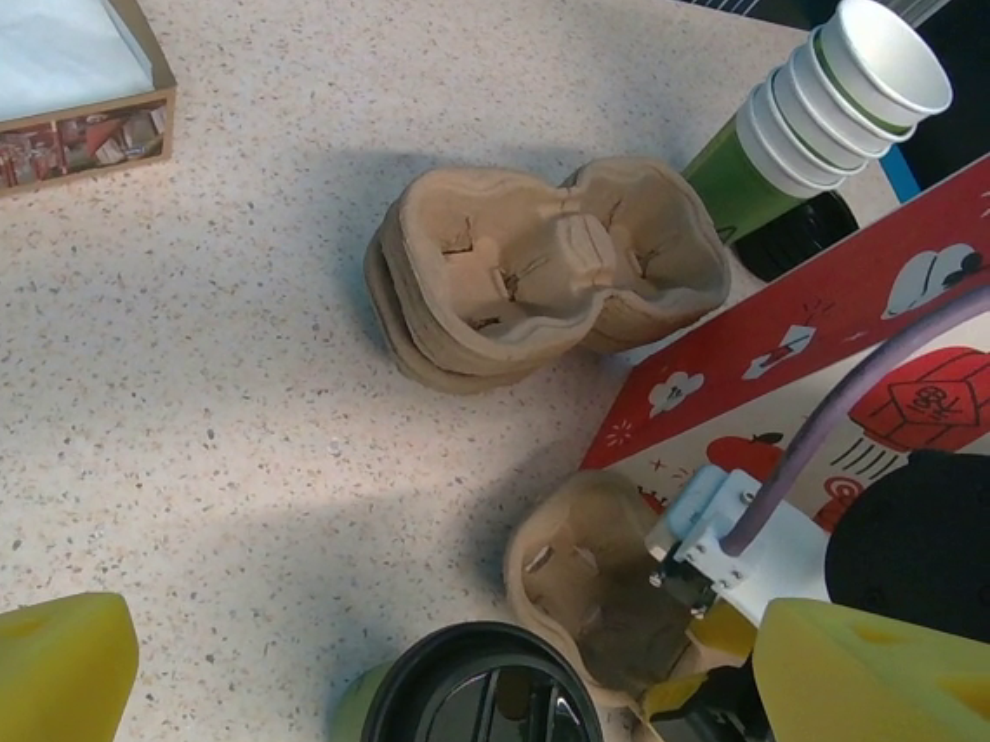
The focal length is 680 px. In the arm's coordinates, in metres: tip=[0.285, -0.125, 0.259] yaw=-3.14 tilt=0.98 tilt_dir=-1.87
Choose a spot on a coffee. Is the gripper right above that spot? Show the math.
Coffee: at (481, 718)
Spot straight below the gripper: (219, 672)
Offset right in the picture ~ 0.071 m
Offset up in the picture ~ -0.014 m
Picture right, in the arm's axes = (cos(yaw), sin(yaw)) = (cos(-3.14), sin(-3.14)) = (-1.000, -0.002)
Picture up, in the arm's axes = (-sin(yaw), cos(yaw)) = (0.002, -1.000)
Move = offset right * picture right + offset up * picture up = 0.071 * (-1.000, -0.002) + (-0.014) * (0.002, -1.000) = (-0.071, 0.014) m
New position = tip + move = (0.285, -0.125) + (-0.071, 0.014) = (0.214, -0.111) m
Distance to move = sqrt((-0.071)**2 + 0.014**2) = 0.072 m
Lined up (within 0.02 m)? 0.072 >= 0.02, so no
